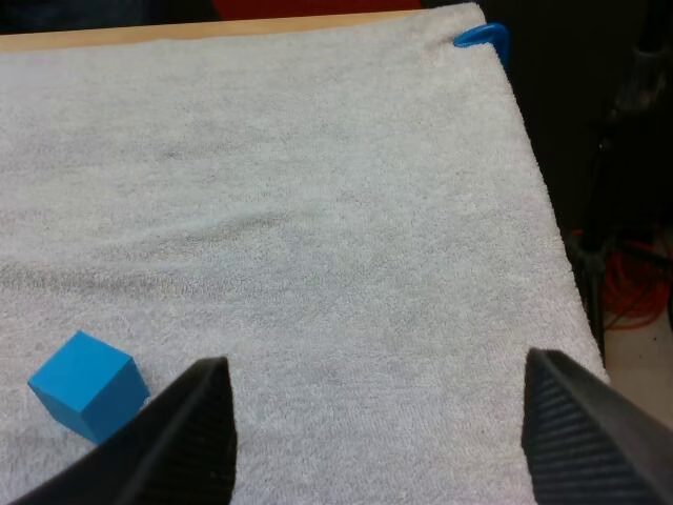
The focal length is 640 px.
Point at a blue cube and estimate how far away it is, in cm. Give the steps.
Location: (89, 386)
Opposite edges: (59, 420), (126, 353)
Size in pixels = √((126 - 59)² + (420 - 353)²) = 95 px
True size ≈ 5.2 cm
Depth = focal length × true size / size in pixels = 640 × 5.2 / 95 = 35.0 cm
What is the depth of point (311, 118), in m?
0.553
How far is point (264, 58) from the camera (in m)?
0.616
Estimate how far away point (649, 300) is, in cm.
111.0
